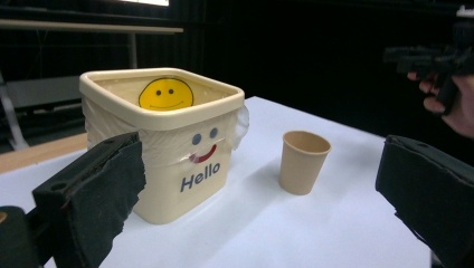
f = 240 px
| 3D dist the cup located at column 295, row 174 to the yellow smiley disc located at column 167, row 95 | 239 mm |
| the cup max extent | 102 mm |
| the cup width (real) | 59 mm |
